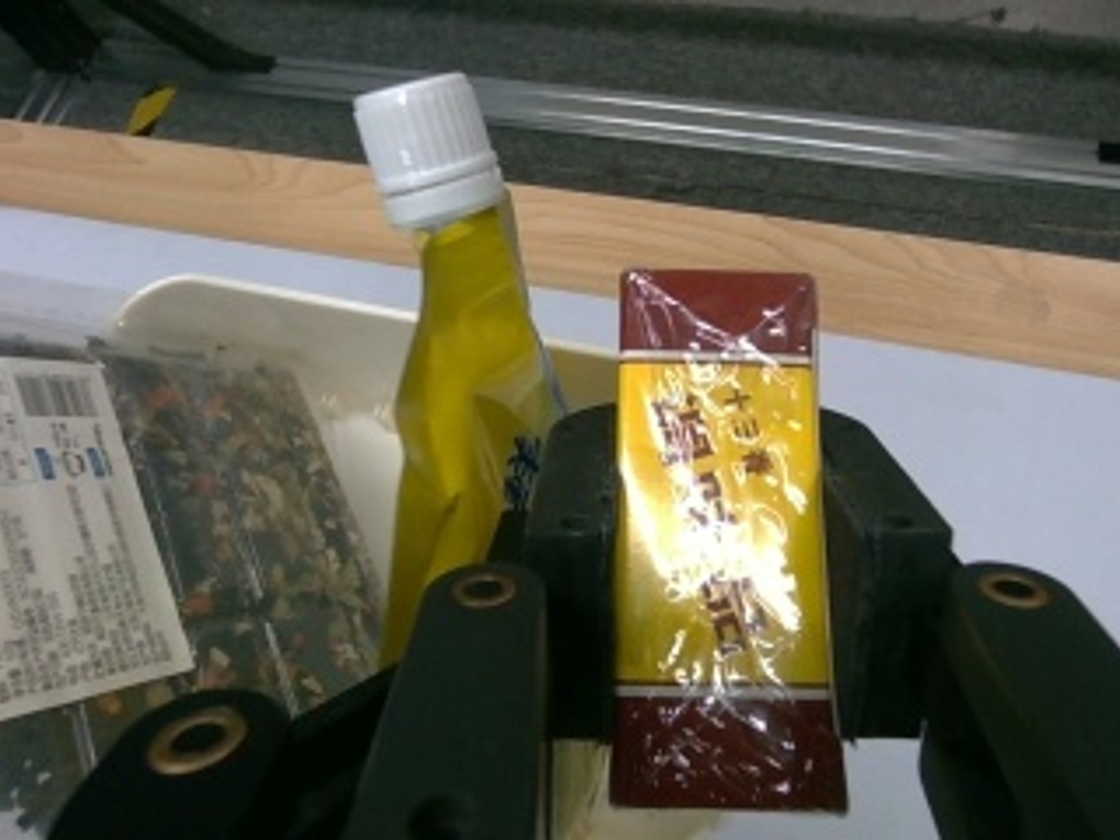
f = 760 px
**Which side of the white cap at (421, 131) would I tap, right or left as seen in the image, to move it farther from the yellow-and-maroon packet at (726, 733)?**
Right

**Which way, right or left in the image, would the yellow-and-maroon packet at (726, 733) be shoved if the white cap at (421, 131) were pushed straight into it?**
Right

